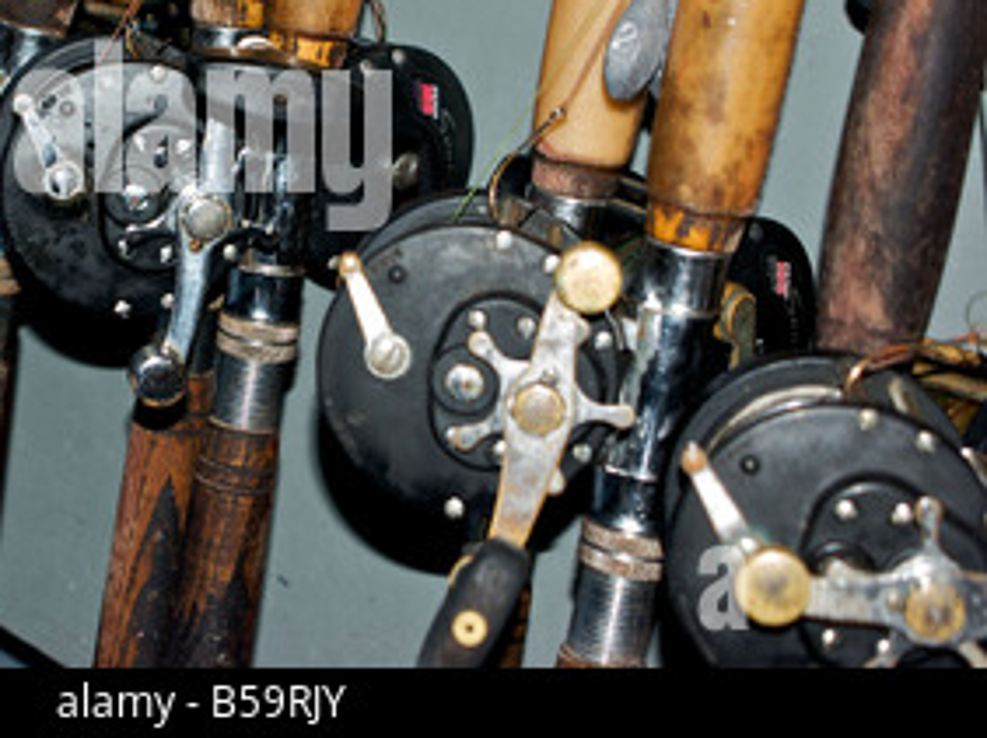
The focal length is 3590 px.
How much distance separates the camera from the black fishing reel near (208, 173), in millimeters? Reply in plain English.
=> Along the camera's viewing axis, the black fishing reel near (208, 173) is 1192 mm out.
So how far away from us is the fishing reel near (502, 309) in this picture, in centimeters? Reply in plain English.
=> The distance from the camera to the fishing reel near (502, 309) is 112.8 cm.
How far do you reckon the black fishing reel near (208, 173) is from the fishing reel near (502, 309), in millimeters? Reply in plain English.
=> The real-world distance between the black fishing reel near (208, 173) and the fishing reel near (502, 309) is approximately 121 mm.
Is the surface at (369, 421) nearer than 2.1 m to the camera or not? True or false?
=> true
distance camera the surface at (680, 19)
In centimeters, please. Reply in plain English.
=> The depth of the surface at (680, 19) is 110.8 cm.
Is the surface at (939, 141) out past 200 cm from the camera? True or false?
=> false
